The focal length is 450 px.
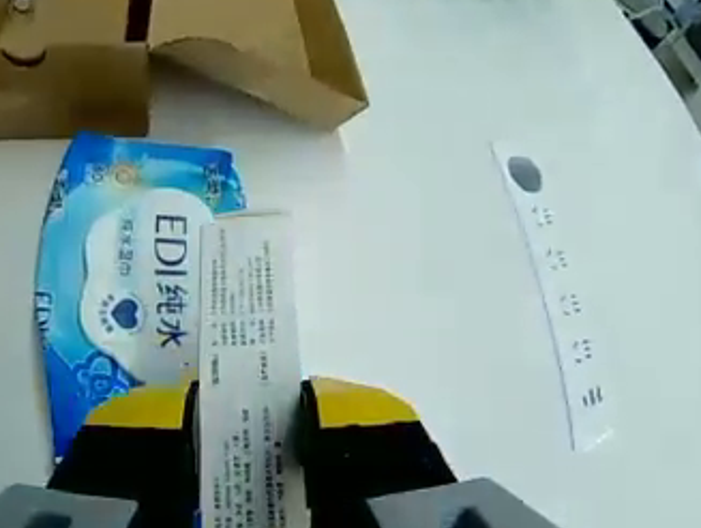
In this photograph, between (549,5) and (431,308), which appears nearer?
(431,308)

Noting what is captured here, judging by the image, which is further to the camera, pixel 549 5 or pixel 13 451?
pixel 549 5

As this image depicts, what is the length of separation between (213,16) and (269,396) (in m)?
0.27

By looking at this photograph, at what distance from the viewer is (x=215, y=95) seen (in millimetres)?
322

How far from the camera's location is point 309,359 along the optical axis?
275 millimetres

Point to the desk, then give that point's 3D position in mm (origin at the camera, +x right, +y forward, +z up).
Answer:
(464,106), at (116, 415, 148)

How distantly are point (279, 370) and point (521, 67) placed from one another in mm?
507

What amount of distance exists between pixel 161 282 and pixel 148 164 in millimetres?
72

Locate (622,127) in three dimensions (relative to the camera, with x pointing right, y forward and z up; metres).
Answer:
(0.390, 0.529, 0.163)

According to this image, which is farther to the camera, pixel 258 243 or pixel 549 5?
pixel 549 5

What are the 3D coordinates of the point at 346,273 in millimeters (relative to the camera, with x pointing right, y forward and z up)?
(-3, 305, -6)

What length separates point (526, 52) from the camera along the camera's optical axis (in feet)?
1.67

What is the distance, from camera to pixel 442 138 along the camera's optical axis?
386mm

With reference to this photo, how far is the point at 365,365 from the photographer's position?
0.29 meters

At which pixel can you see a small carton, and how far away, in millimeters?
(251, 406), 110 millimeters

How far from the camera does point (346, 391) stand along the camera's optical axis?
108mm

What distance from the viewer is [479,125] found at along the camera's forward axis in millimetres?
412

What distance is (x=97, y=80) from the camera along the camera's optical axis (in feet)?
0.73

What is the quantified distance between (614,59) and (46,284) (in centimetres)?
82.6
